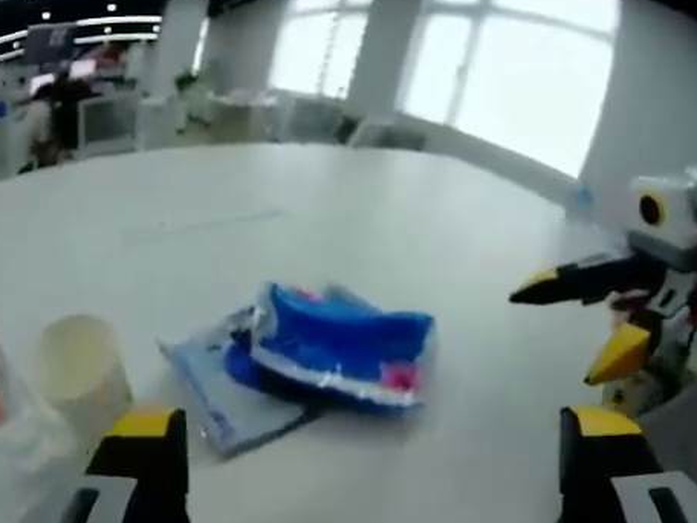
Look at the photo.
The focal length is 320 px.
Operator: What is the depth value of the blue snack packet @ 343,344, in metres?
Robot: about 0.242 m
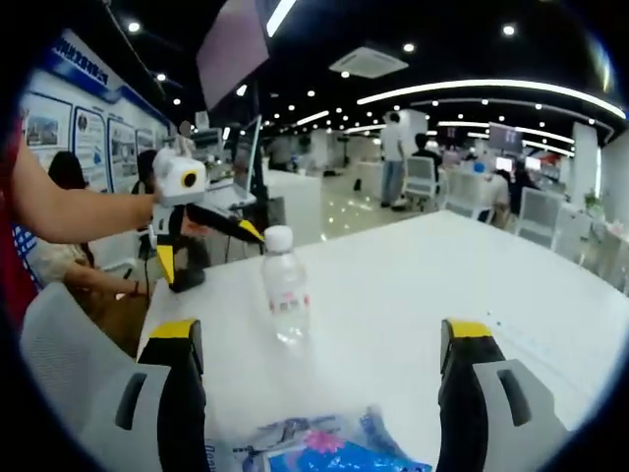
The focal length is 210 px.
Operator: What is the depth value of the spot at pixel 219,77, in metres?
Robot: about 0.533 m
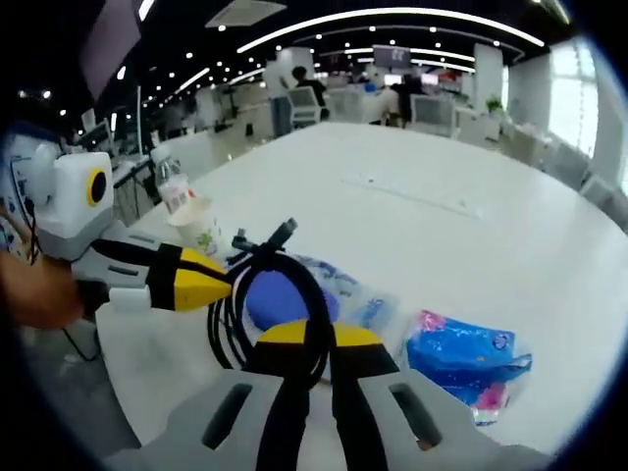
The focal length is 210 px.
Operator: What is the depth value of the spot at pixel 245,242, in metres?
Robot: about 0.160 m
